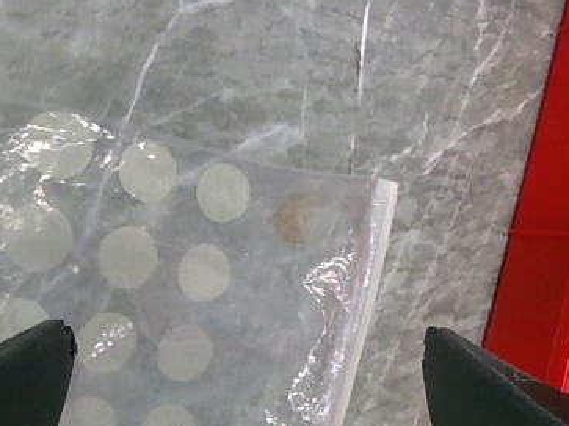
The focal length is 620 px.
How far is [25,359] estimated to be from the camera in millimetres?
119

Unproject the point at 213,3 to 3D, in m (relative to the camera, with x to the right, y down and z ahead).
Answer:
(-0.035, -0.102, 0.308)

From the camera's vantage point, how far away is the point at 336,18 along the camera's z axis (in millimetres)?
347

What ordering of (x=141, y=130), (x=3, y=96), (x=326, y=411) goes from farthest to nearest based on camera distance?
1. (x=326, y=411)
2. (x=141, y=130)
3. (x=3, y=96)

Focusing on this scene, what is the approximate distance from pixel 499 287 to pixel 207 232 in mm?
218

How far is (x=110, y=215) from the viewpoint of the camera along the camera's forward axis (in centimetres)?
28.3

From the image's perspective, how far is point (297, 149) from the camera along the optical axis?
0.336m

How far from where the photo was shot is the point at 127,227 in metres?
0.288

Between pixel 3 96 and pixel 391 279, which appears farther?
pixel 391 279

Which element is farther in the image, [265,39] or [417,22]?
[417,22]

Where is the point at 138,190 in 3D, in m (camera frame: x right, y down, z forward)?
(-0.069, -0.010, 0.290)

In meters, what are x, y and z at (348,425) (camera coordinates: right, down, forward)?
(0.039, 0.128, 0.361)

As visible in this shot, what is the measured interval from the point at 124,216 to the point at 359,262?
0.143 metres

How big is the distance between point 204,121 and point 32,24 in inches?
3.44

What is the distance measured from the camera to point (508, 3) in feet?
1.375

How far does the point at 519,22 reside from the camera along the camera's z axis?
0.426 m

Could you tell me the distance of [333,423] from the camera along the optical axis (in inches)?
13.92

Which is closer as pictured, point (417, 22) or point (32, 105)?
point (32, 105)

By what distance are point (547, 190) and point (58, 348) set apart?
13.38 inches

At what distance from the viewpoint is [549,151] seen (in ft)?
1.327

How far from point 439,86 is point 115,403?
0.266 meters

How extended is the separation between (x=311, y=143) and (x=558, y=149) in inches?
6.66

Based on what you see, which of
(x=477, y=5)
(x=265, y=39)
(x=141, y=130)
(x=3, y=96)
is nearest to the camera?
(x=3, y=96)
